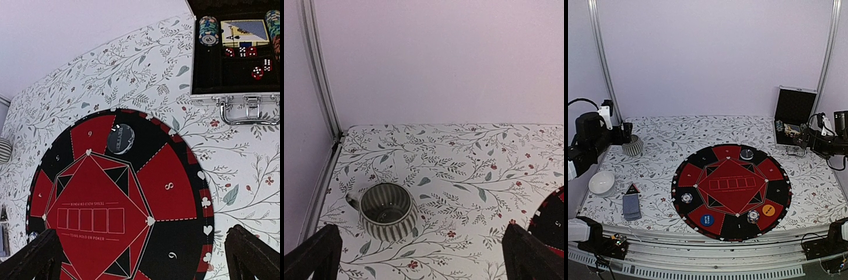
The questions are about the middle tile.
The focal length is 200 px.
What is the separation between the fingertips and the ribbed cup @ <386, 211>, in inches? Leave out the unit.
11
